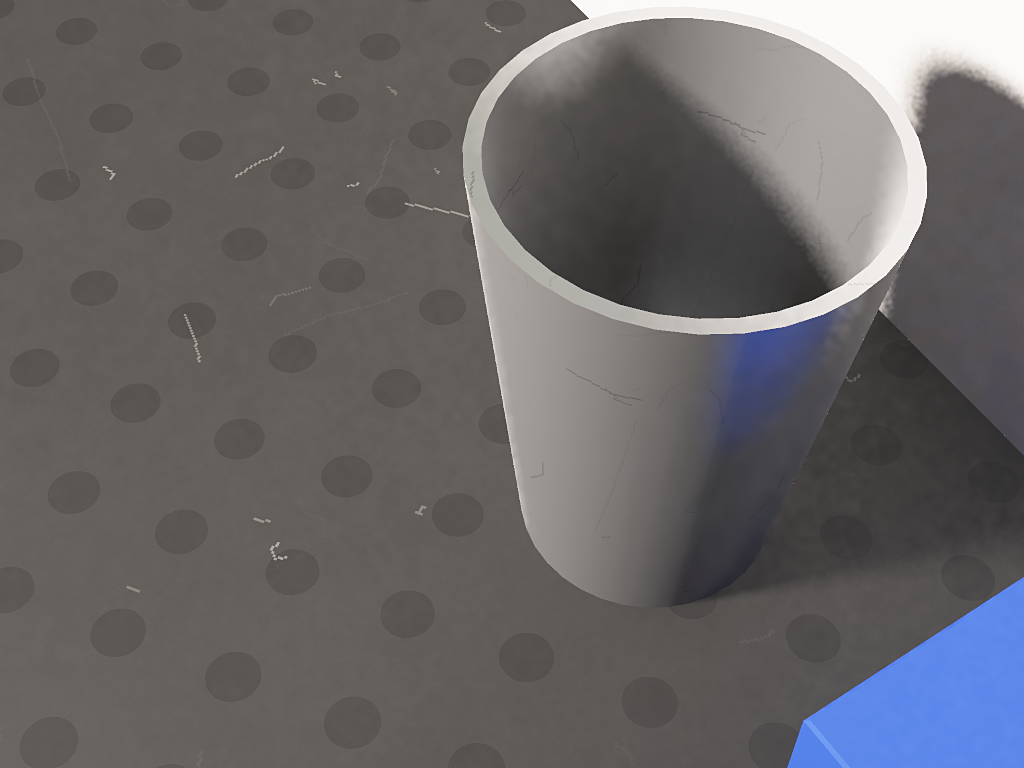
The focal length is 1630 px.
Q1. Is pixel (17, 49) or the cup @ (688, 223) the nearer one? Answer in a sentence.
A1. Of pixel (17, 49) and the cup @ (688, 223), the camera is closer to the cup @ (688, 223).

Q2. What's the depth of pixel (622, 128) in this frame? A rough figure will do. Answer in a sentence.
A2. From the viewpoint of this photo, pixel (622, 128) is 0.30 m away.

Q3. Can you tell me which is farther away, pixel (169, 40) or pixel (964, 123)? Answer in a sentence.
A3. Checking pixel (169, 40) against pixel (964, 123), the farther from the camera turns out to be pixel (169, 40).

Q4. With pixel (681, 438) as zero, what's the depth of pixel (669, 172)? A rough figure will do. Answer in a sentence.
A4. The extra depth of pixel (669, 172) over pixel (681, 438) is 0.04 m.

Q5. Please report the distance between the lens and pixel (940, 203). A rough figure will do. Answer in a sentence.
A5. From the lens, pixel (940, 203) is about 0.33 m away.

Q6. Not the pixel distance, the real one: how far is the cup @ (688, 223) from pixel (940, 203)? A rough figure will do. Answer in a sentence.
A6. Taking depth into account, the cup @ (688, 223) and pixel (940, 203) are 0.06 m apart.

